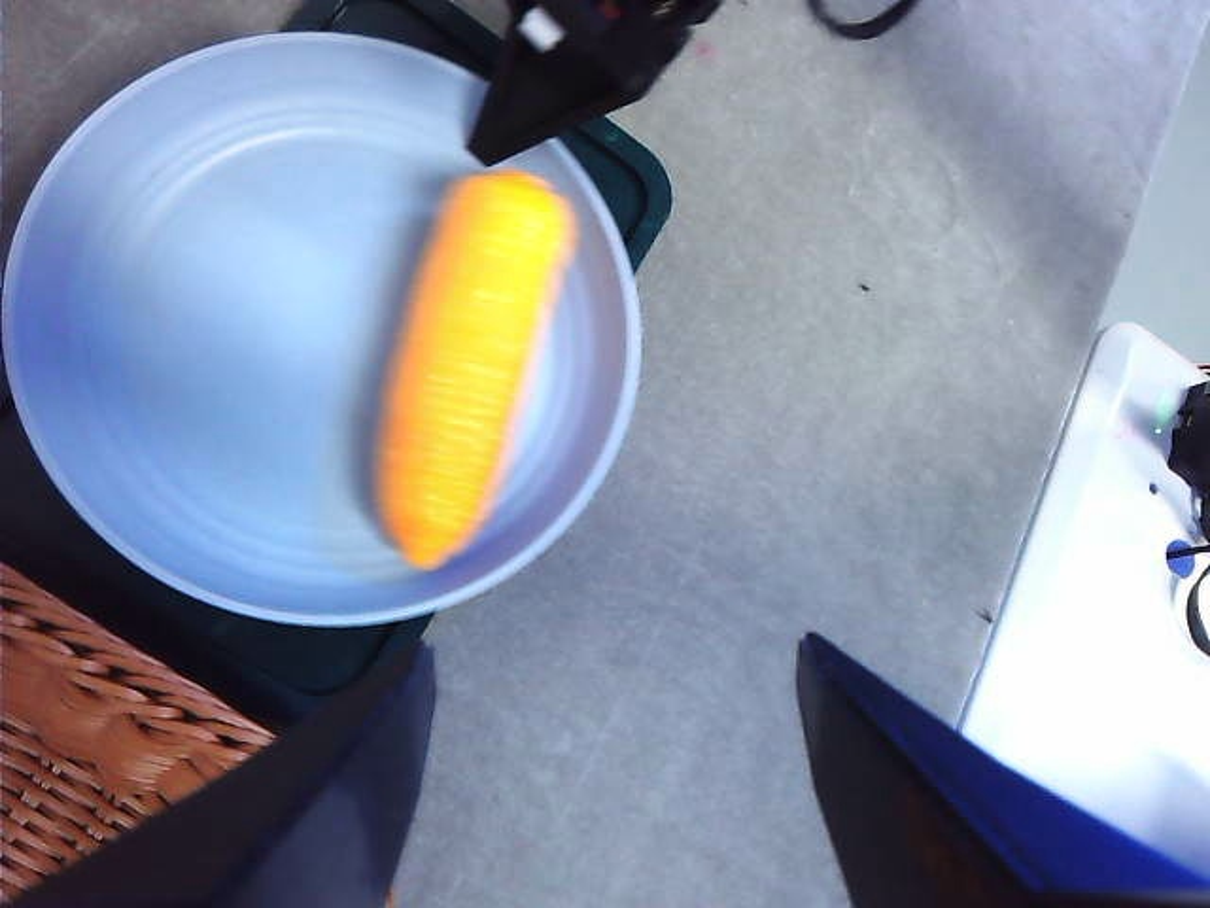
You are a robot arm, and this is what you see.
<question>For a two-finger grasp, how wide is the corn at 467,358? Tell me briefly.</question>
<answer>4.8 cm wide.</answer>
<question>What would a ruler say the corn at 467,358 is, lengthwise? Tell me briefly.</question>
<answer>Around 14.5 cm long.</answer>
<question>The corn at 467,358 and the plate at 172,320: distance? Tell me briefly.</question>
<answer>Close to 10.9 cm.</answer>
